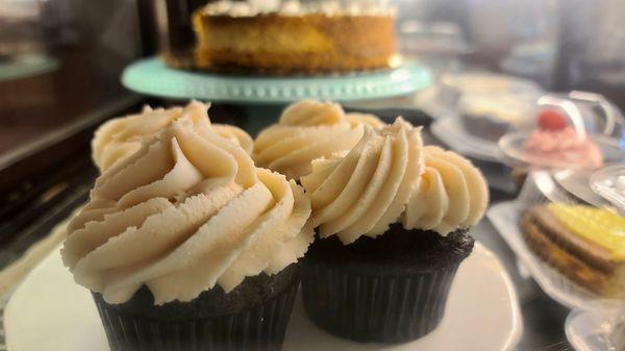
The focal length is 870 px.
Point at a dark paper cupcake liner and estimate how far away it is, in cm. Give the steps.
Position in the image: (375, 302)
Edge pixels: (304, 298), (444, 304)
Apparent size = sqrt((444 - 304)**2 + (304 - 298)**2) = 140 px
True size ~ 5.5 cm
Distance = focal length * true size / apparent size = 870 * 5.5 / 140 = 34.2 cm
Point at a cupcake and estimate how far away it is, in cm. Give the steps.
Position in the image: (389, 234)
Edge pixels: (353, 339), (418, 128)
Apparent size = sqrt((418 - 353)**2 + (339 - 128)**2) = 221 px
True size ~ 8.6 cm
Distance = focal length * true size / apparent size = 870 * 8.6 / 221 = 33.9 cm
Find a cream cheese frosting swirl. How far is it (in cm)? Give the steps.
Position in the image: (185, 220)
Edge pixels: (65, 243), (306, 197)
Apparent size = sqrt((306 - 65)**2 + (243 - 197)**2) = 245 px
True size ~ 8.8 cm
Distance = focal length * true size / apparent size = 870 * 8.8 / 245 = 31.2 cm
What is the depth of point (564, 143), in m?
0.505
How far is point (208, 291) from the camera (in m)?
0.307
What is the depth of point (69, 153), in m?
0.514
